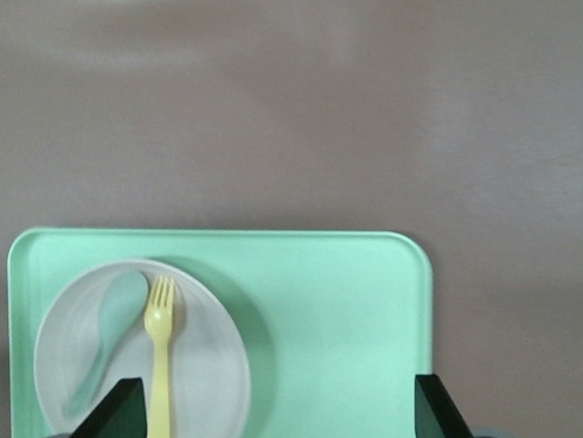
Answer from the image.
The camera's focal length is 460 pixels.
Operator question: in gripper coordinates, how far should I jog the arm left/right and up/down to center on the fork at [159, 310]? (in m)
Left by 0.115 meters, down by 0.044 meters.
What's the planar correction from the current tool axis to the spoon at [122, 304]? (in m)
Left by 0.143 meters, down by 0.037 meters.
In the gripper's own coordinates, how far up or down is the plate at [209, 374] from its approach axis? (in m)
Down by 0.103 meters.
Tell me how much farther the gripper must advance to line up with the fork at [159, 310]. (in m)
0.218 meters.
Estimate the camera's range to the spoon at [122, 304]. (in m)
0.378 meters.
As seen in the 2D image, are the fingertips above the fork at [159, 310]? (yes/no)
No.
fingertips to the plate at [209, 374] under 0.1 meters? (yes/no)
No.
